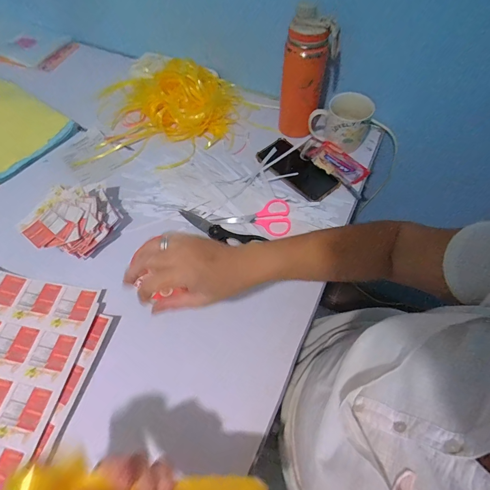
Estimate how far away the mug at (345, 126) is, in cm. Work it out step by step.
Edge pixels: (360, 93), (335, 145)
True size parallel to the image plane ≈ 11.6 cm
Size in the image = √((360 - 335)² + (145 - 93)²) = 58 px
Focal length ≈ 310 px
Distance from the camera = focal length × true size / size in the image = 310 × 11.6 / 58 = 62.0 cm
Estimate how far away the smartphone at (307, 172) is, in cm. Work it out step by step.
Edge pixels: (266, 146), (329, 194)
True size parallel to the image plane ≈ 15.6 cm
Size in the image = √((329 - 266)² + (194 - 146)²) = 79 px
Distance from the camera = focal length × true size / size in the image = 310 × 15.6 / 79 = 61.2 cm
